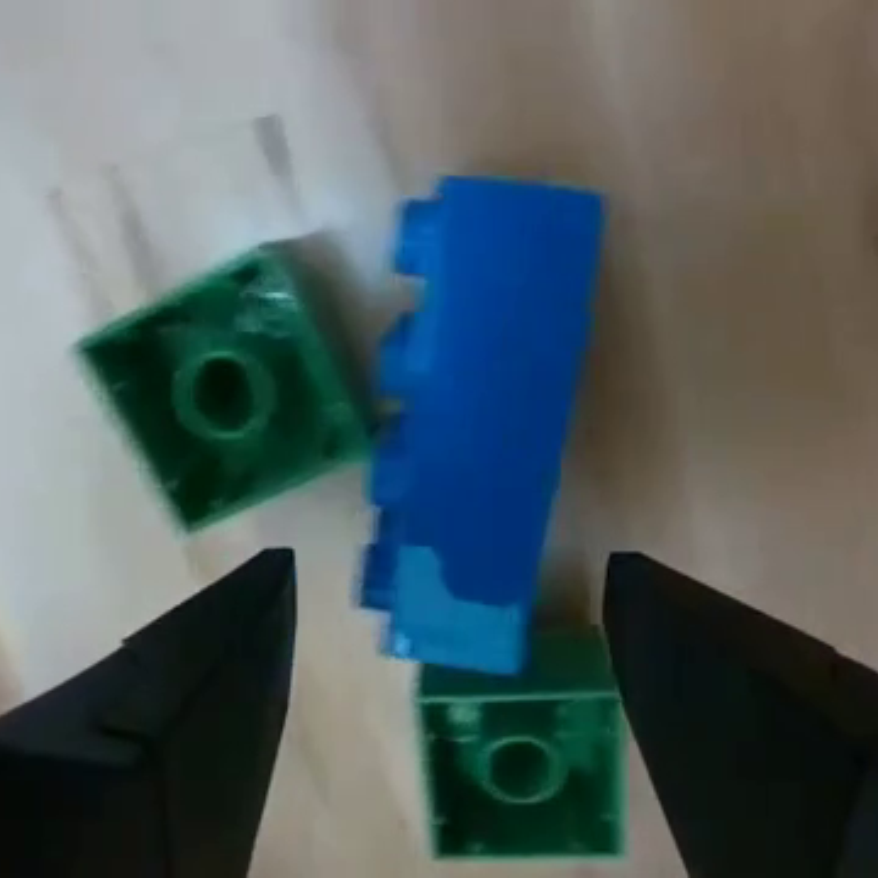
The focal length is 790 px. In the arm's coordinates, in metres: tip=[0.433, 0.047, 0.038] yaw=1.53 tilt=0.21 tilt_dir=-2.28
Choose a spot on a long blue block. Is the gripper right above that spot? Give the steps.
Long blue block: pixel (486, 464)
Where the gripper would land: (455, 582)
Offset right in the image ~ 0.004 m
Offset up in the image ~ 0.017 m
Image right, in the arm's axes = (cos(yaw), sin(yaw)) = (cos(1.53), sin(1.53)) = (0.041, 0.999)
Image up, in the arm's axes = (-sin(yaw), cos(yaw)) = (-0.999, 0.041)
Move = offset right * image right + offset up * image up = 0.004 * (0.041, 0.999) + 0.017 * (-0.999, 0.041) = (-0.017, 0.005) m
Target = tip + move = (0.433, 0.047) + (-0.017, 0.005) = (0.416, 0.052) m
Distance to move = sqrt((-0.017)**2 + 0.005**2) = 0.018 m
Lined up (within 0.02 m)? 0.018 < 0.02, so yes
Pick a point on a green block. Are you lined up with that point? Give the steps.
Green block: pixel (518, 769)
Where the gripper would land: (455, 582)
Offset right in the image ~ 0.011 m
Offset up in the image ~ -0.040 m
Image right, in the arm's axes = (cos(yaw), sin(yaw)) = (cos(1.53), sin(1.53)) = (0.041, 0.999)
Image up, in the arm's axes = (-sin(yaw), cos(yaw)) = (-0.999, 0.041)
Move = offset right * image right + offset up * image up = 0.011 * (0.041, 0.999) + (-0.040) * (-0.999, 0.041) = (0.040, 0.009) m
Target = tip + move = (0.433, 0.047) + (0.040, 0.009) = (0.473, 0.056) m
Distance to move = sqrt(0.040**2 + 0.009**2) = 0.041 m
Lined up (within 0.02 m)? 0.041 >= 0.02, so no
